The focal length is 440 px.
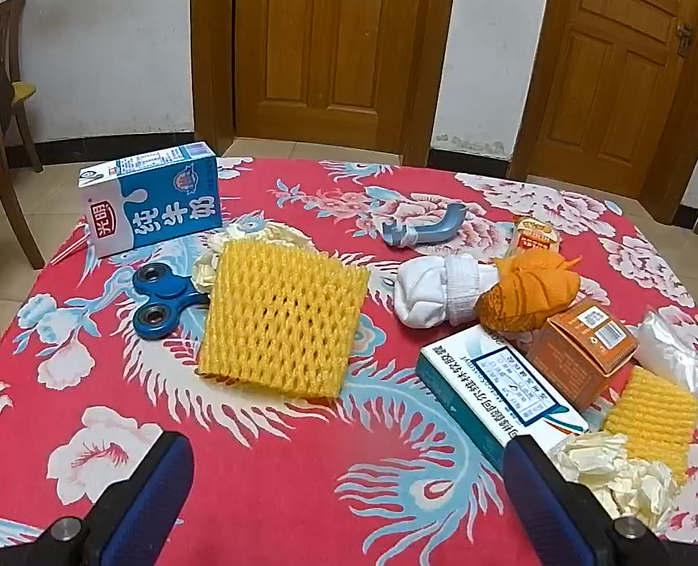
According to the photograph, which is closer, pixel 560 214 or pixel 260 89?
pixel 560 214

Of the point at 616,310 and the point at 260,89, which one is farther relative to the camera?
the point at 260,89

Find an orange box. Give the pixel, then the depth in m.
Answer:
[583,350], 0.195 m

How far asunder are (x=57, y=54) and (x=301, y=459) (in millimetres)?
2124

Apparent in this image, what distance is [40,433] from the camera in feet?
0.604

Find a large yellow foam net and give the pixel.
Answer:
[279,319]

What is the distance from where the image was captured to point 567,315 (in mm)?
212

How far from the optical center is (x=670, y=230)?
1.776 m

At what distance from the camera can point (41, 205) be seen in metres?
1.508

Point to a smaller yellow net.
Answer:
(651, 421)

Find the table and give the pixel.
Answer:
(284,532)

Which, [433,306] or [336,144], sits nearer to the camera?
[433,306]

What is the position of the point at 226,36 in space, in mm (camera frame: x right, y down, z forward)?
(-527, -1084, 1659)

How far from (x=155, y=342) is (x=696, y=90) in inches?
92.09

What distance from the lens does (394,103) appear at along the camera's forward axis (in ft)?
5.958

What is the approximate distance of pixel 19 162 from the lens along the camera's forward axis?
1.743 meters

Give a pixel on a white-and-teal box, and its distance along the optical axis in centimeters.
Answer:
(492,393), 20.8 centimeters

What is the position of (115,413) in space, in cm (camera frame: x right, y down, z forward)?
(-12.3, 6.7, 20.2)

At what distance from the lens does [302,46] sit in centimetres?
172.4

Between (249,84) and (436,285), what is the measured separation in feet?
6.296

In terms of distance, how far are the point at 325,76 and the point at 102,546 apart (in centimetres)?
198.7

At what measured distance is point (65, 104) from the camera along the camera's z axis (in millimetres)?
1620
